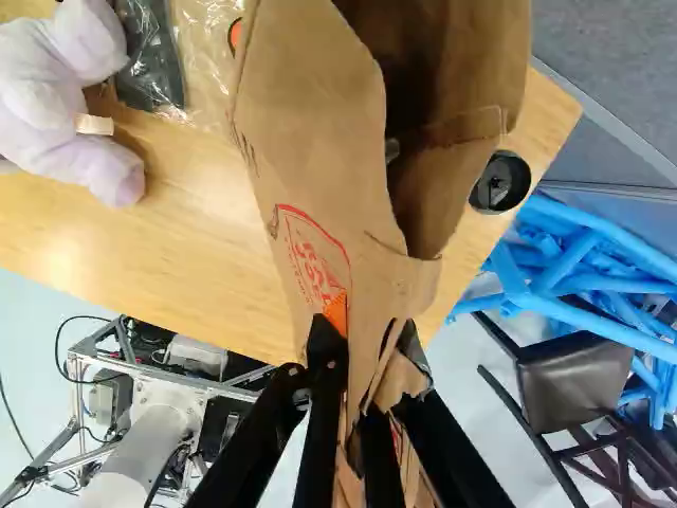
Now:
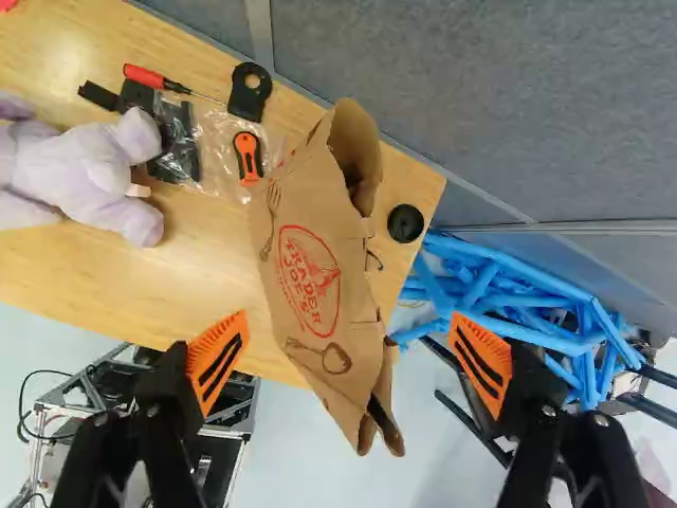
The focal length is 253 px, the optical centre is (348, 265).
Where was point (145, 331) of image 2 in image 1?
[145, 306]
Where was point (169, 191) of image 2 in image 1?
[147, 123]
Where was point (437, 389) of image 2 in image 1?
[481, 365]
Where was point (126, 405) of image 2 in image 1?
[163, 352]
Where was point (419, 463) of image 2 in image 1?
hidden
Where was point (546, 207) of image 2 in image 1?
out of view
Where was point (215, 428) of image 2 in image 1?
[241, 391]
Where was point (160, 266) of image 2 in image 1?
[149, 229]
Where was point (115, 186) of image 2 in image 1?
[45, 120]
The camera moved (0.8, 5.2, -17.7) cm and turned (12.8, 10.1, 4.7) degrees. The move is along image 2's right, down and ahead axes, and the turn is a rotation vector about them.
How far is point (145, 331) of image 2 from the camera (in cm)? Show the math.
In image 1: (145, 306)
Lens distortion: small
With the camera's turn undone = (145, 306) rotated by (-12.8, -10.1, -4.7) degrees = (44, 406)
Disparity in x = 44 - 145 = -101 px
Pixels from centre = 44 - 348 = -304 px
Depth = (focal length * move right - pixels from centre * move ahead) / disparity = (253 * 0.8 - (-304) * (-17.7)) / (-101) = (202.4 - 5380.8) / (-101) = -5178.4 / (-101) = 51.3 cm
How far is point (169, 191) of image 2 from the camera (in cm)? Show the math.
In image 1: (147, 123)
Lens distortion: small
With the camera's turn undone = (147, 123) rotated by (-12.8, -10.1, -4.7) degrees = (77, 192)
Disparity in x = 77 - 169 = -92 px
Pixels from centre = 77 - 348 = -271 px
Depth = (focal length * move right - pixels from centre * move ahead) / disparity = (253 * 0.8 - (-271) * (-17.7)) / (-92) = (202.4 - 4796.7) / (-92) = -4594.3 / (-92) = 49.9 cm
